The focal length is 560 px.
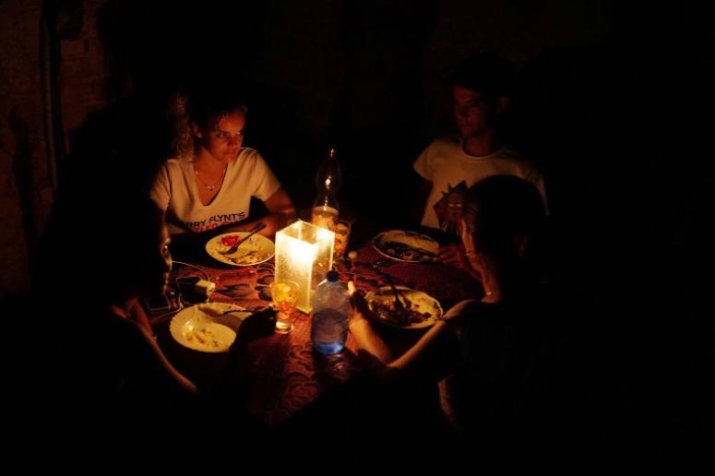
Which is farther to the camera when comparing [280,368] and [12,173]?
[12,173]

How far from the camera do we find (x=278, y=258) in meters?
2.29

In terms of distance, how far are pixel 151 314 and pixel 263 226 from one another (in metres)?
0.95

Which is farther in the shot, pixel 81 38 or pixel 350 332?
pixel 81 38

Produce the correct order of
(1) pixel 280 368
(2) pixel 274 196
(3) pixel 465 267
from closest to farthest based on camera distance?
(1) pixel 280 368
(3) pixel 465 267
(2) pixel 274 196

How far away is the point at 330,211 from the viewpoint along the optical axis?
8.95 ft

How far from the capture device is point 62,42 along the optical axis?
3.79 m

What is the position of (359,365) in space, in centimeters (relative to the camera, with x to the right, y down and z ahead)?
(1, 47, 206)

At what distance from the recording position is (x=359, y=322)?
2225mm

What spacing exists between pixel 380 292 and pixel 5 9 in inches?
119

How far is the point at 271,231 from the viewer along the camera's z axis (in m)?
3.06

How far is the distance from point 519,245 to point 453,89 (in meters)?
1.33

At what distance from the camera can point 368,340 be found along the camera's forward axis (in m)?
2.14

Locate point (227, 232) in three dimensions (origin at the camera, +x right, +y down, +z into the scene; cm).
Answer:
(-69, -3, 295)

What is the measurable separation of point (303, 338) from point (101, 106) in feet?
9.76

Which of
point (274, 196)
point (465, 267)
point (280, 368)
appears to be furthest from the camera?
point (274, 196)

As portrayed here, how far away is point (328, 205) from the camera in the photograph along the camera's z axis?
2.95 meters

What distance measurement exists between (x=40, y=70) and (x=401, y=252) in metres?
2.78

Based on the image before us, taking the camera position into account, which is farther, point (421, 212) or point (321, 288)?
point (421, 212)

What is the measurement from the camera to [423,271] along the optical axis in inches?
111

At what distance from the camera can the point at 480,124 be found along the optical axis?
3.34 metres

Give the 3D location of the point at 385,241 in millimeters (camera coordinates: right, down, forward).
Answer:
(152, 18, 3071)

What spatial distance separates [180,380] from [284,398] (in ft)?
1.17
